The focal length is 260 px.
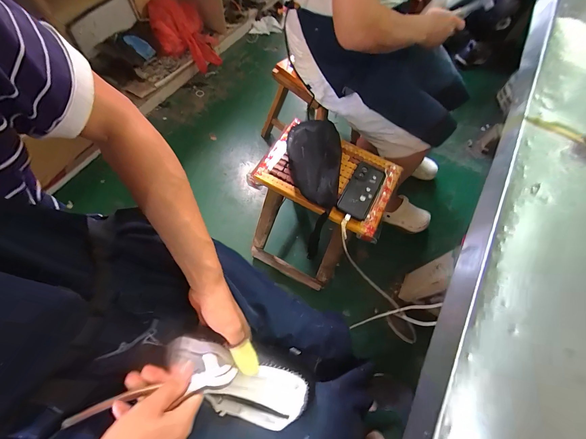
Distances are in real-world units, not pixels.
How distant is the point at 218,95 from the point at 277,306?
50.05 inches

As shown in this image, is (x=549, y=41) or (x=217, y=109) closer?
(x=549, y=41)

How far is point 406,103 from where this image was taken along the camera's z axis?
2.478 feet

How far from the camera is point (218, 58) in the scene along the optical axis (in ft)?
4.74

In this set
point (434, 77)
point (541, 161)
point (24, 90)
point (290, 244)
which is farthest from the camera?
point (290, 244)

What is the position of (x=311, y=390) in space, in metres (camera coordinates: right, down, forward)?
(0.029, 0.265, 0.407)

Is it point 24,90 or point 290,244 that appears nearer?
point 24,90

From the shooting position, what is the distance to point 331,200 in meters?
0.67

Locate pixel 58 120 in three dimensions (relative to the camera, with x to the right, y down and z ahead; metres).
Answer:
(-0.227, -0.097, 0.256)

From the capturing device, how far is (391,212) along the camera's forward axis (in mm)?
1112

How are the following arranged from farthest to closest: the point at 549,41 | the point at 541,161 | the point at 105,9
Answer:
the point at 105,9 → the point at 549,41 → the point at 541,161

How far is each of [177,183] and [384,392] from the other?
97.6cm

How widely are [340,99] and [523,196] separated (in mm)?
538

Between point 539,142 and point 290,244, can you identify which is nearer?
point 539,142

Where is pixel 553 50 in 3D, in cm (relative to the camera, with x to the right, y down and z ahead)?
(59.5, -38.8, 60.4)

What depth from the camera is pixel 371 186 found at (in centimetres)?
68.6

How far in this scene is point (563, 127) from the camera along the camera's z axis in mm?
501

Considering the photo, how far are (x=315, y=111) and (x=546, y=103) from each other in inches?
24.21

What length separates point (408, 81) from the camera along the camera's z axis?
2.437 feet

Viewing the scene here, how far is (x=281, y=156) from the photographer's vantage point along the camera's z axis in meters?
0.73

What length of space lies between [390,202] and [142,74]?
1.36 metres

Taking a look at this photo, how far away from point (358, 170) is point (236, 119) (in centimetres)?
86.9

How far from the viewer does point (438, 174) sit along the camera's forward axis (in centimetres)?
126.4
